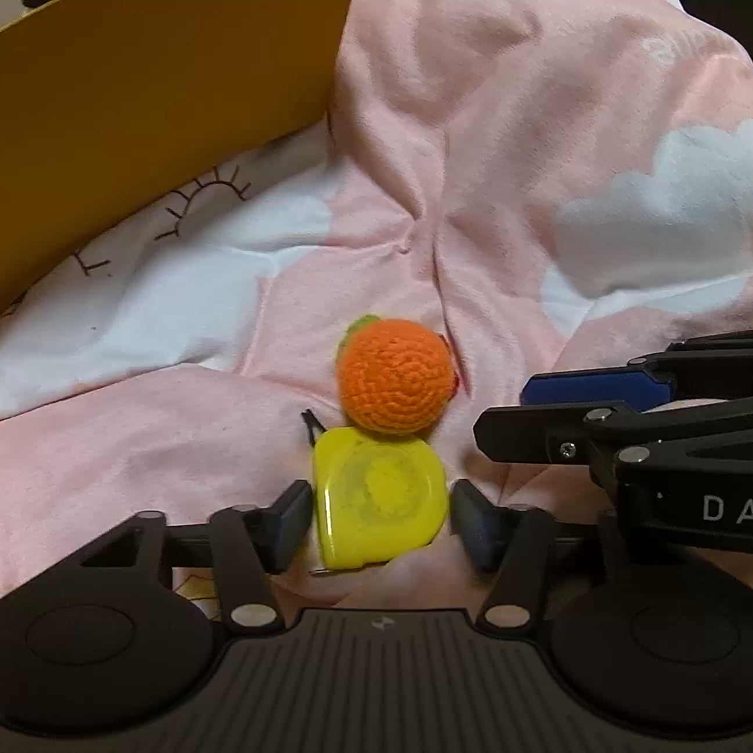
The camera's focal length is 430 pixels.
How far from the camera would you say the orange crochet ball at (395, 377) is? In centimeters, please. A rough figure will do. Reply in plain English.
The range from the camera to the orange crochet ball at (395, 377) is 15 cm.
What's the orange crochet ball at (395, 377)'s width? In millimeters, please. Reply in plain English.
The orange crochet ball at (395, 377) measures 45 mm across.
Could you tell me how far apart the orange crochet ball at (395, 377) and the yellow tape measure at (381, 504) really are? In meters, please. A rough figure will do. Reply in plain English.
The estimated distance from the yellow tape measure at (381, 504) to the orange crochet ball at (395, 377) is 0.04 m.
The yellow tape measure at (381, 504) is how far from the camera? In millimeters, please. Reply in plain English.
The estimated depth of the yellow tape measure at (381, 504) from the camera is 138 mm.
